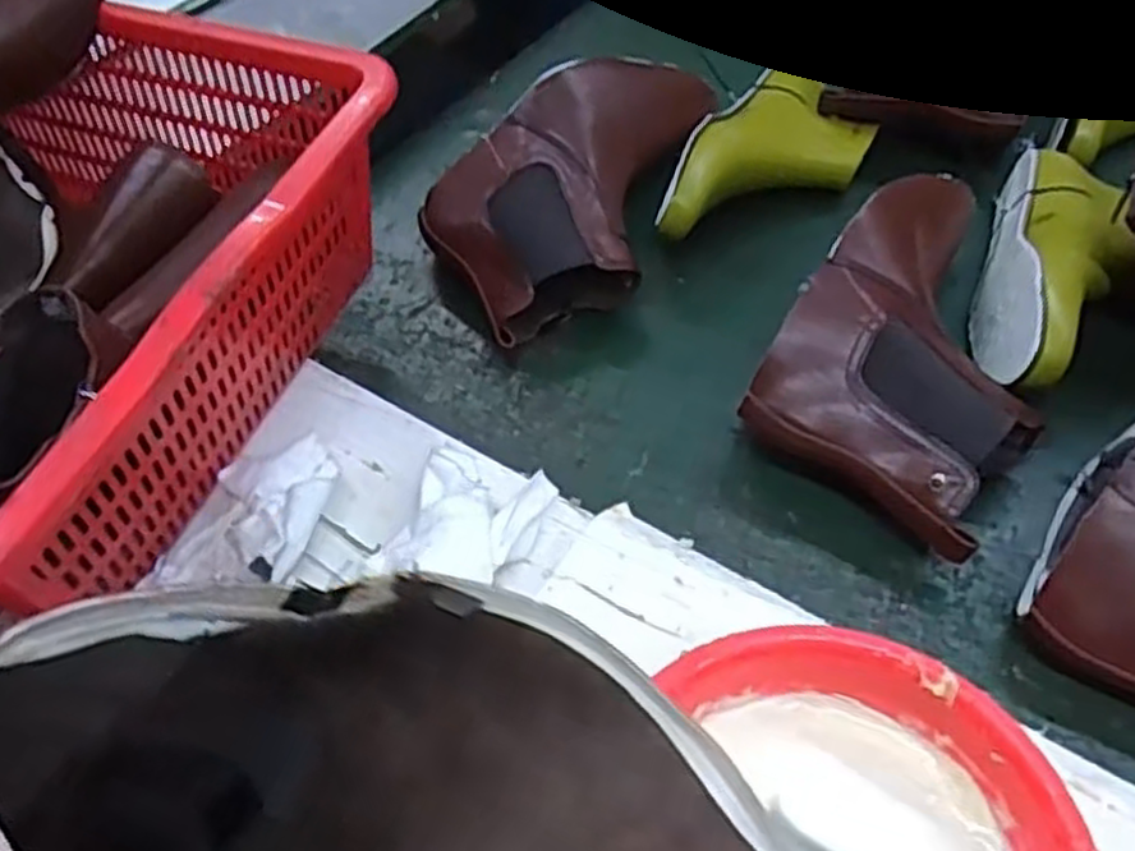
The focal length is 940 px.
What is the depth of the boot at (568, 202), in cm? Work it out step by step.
Endpoints: (705, 81), (481, 305)
Real span ≈ 23.6 cm
Span in pixels = √((705 − 481)² + (305 − 81)²) = 317 px
Distance from the camera = focal length × real span ÷ span in pixels = 940 × 23.6 ÷ 317 = 70.0 cm
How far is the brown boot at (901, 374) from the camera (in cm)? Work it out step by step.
Endpoints: (969, 186), (798, 463)
Real span ≈ 20.1 cm
Span in pixels = √((969 − 798)² + (463 − 186)²) = 326 px
Distance from the camera = focal length × real span ÷ span in pixels = 940 × 20.1 ÷ 326 = 58.0 cm
